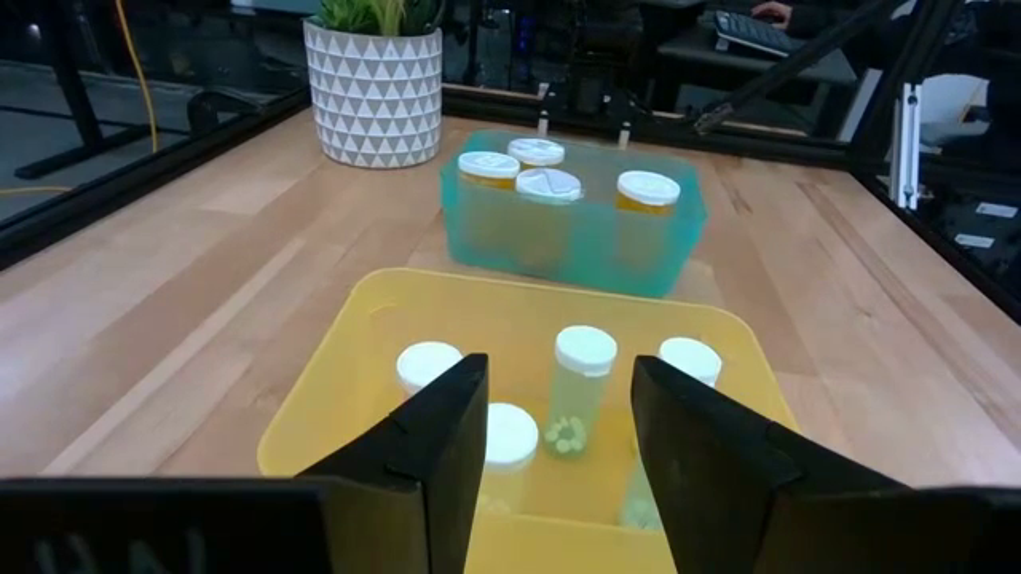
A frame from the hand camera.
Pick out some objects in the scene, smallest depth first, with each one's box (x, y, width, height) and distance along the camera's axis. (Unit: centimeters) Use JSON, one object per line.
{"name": "clear bottle with white cap", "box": [477, 403, 62, 110], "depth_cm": 18.5}
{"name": "clear bottle with white cap", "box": [396, 341, 67, 56], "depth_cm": 20.9}
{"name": "clear bottle with white cap", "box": [542, 325, 75, 133], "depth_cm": 22.2}
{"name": "yellow plastic bin", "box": [257, 269, 539, 305], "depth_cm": 22.9}
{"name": "teal plastic bin", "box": [440, 131, 267, 166], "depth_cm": 36.4}
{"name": "clear bottle with white cap", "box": [616, 171, 65, 44], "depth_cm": 36.6}
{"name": "clear bottle with white cap", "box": [509, 167, 75, 110], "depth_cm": 37.3}
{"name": "clear bottle with white cap", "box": [458, 151, 64, 39], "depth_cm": 37.7}
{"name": "clear bottle with white cap", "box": [507, 139, 59, 32], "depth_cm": 41.8}
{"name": "white patterned plant pot", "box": [305, 21, 137, 148], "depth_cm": 48.7}
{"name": "black keyboard", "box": [715, 11, 86, 45], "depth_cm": 97.5}

